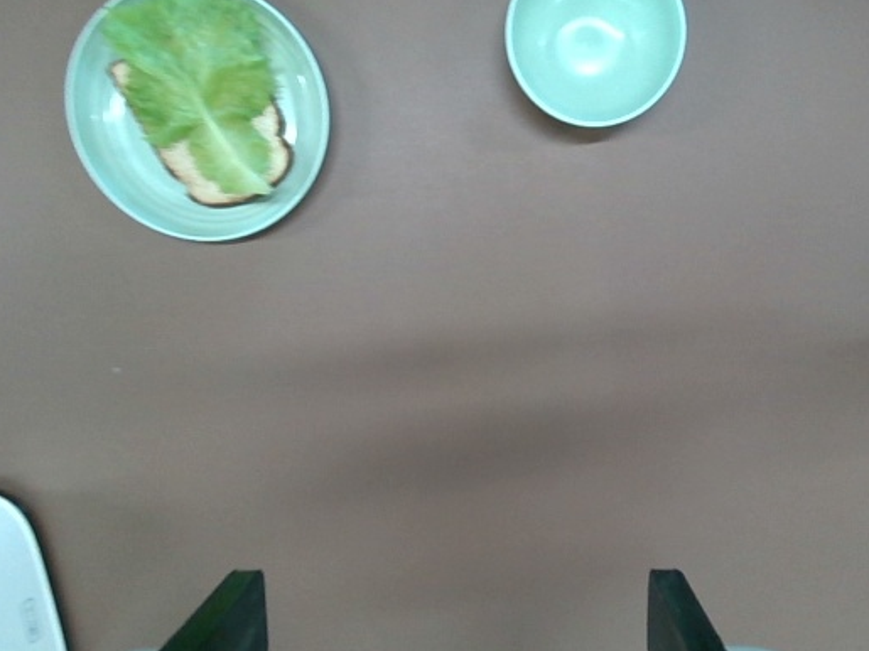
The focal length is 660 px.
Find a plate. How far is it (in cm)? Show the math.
Position in the image: (120, 162)
Opposite edges: (107, 197), (285, 19)
Apparent size = √((285 - 107)² + (197 - 19)²) = 252 px
Physical size ≈ 19.9 cm
Depth = focal length · physical size / apparent size = 660 · 19.9 / 252 = 52.1 cm
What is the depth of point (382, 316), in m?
0.572
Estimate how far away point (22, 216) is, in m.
0.539
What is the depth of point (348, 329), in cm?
57.2
